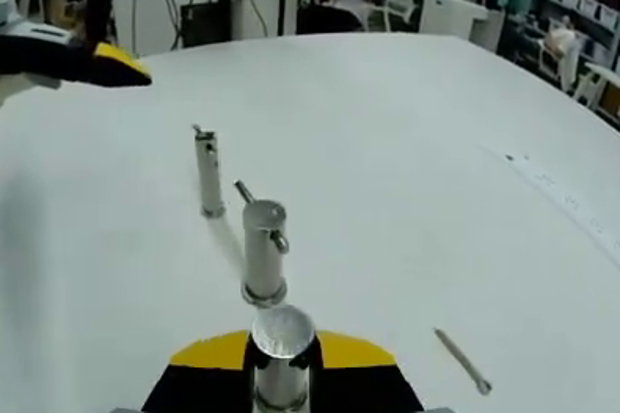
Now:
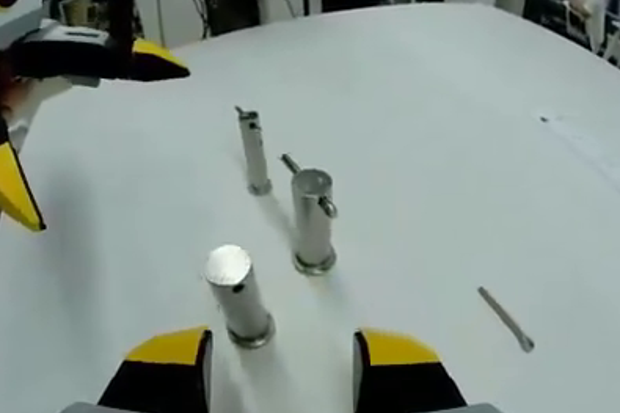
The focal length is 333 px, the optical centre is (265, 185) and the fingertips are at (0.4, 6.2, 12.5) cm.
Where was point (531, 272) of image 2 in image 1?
[490, 314]
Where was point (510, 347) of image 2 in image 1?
[467, 389]
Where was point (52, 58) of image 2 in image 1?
[15, 54]
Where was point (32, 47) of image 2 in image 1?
out of view
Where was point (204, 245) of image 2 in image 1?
[152, 265]
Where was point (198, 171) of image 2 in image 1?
[151, 188]
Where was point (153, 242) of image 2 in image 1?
[100, 256]
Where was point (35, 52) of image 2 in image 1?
out of view
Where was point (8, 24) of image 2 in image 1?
out of view
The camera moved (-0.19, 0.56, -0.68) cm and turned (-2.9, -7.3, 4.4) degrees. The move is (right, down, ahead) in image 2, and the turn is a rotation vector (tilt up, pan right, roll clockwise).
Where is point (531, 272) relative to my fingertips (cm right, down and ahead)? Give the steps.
Match in image 1: (490, 314)
Lens distortion: too large to triangulate
Depth ≈ 16.1 cm
Right of the camera ≈ 17.4 cm
Down from the camera ≈ 5.7 cm
Offset = (right, down, depth) − fingertips = (17.4, 5.7, 16.1) − (0.4, 6.2, 12.5) = (17.0, -0.5, 3.6) cm
Between the fingers? no
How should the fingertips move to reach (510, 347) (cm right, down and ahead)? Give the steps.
Match in image 1: (467, 389)
Lens distortion: too large to triangulate
Depth ≈ 13.1 cm
Right of the camera ≈ 13.5 cm
Down from the camera ≈ 9.0 cm
Offset = (right, down, depth) − fingertips = (13.5, 9.0, 13.1) − (0.4, 6.2, 12.5) = (13.1, 2.8, 0.6) cm
Between the fingers? no
